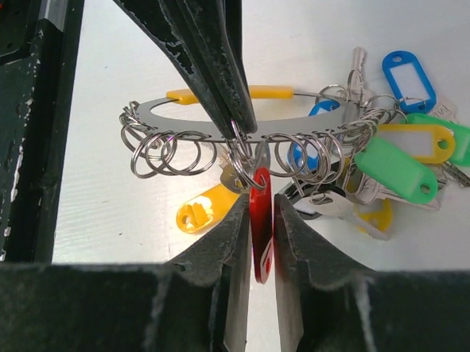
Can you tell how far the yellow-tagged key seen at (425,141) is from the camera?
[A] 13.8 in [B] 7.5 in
B
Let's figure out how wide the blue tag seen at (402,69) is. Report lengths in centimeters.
2.2 cm.
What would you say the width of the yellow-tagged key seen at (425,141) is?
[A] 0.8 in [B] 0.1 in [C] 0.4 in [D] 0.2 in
A
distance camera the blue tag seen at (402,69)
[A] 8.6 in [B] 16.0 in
A
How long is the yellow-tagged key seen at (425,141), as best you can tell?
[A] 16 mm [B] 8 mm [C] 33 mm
C
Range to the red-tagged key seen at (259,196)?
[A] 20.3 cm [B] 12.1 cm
B
